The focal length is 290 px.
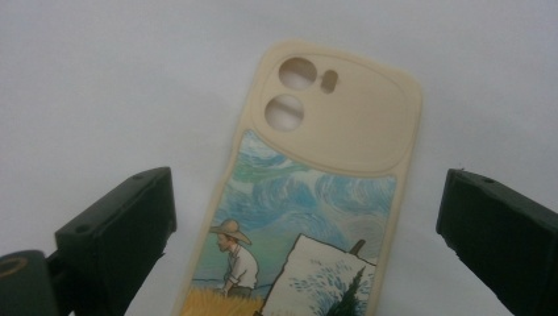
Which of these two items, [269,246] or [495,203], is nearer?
[495,203]

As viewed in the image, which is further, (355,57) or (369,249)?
(355,57)

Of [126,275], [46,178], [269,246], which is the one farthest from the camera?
[46,178]

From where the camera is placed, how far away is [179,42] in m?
0.15

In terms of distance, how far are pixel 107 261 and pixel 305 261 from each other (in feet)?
0.27

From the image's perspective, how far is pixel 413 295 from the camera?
129 mm

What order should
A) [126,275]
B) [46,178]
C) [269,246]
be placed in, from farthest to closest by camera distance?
1. [46,178]
2. [269,246]
3. [126,275]

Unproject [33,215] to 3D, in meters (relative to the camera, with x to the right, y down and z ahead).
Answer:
(-0.119, 0.028, 0.138)

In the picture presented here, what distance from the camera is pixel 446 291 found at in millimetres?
130

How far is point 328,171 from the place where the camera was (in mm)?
129

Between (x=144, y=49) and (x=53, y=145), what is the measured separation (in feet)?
0.22

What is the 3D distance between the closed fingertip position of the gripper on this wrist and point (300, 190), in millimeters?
15

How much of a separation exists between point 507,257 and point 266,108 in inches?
4.04

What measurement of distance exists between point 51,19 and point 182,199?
125 millimetres

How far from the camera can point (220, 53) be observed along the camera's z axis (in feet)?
0.51

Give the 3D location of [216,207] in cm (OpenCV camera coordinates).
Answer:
(-2.7, 2.1, 12.4)

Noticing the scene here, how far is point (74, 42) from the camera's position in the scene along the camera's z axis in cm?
15.4

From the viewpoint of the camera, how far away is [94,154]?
5.67 inches

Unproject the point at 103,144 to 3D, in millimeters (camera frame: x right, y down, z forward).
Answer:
(-89, -7, 145)

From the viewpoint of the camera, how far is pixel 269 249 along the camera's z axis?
121mm

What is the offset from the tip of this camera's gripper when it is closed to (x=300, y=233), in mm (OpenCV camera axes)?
(1, 26, 10)

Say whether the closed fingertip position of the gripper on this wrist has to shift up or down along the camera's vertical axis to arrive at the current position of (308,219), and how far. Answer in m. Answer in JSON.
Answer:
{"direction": "down", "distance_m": 0.020}

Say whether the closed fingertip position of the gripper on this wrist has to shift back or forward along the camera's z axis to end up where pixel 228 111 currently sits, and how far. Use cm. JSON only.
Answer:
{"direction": "forward", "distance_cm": 3.6}

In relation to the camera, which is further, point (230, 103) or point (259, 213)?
point (230, 103)

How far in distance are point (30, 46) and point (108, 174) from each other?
0.278 feet

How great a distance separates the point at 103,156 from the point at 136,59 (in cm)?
5.4

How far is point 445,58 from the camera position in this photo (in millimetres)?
154
